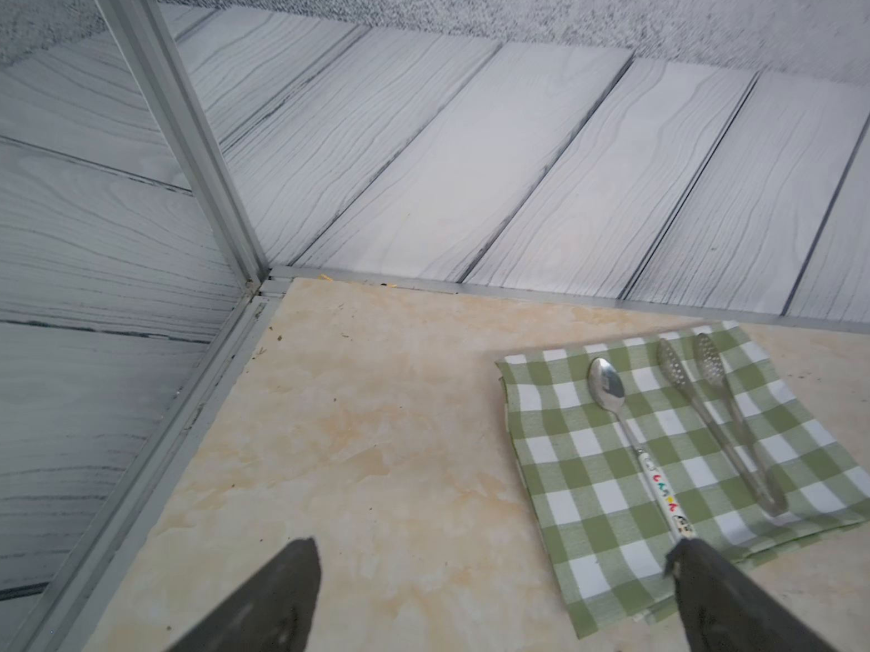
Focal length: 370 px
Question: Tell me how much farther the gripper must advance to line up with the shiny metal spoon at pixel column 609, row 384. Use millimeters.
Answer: 255 mm

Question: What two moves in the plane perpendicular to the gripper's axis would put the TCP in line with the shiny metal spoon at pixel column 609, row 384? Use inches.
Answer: 4.9 in to the right and 4.8 in down

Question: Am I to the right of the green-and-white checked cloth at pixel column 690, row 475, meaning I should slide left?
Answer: No

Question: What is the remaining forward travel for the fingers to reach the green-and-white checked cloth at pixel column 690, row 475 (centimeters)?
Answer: 18.5 cm

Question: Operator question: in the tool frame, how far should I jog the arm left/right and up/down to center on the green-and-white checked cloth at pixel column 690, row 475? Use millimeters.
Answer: 184 mm to the right and 166 mm down

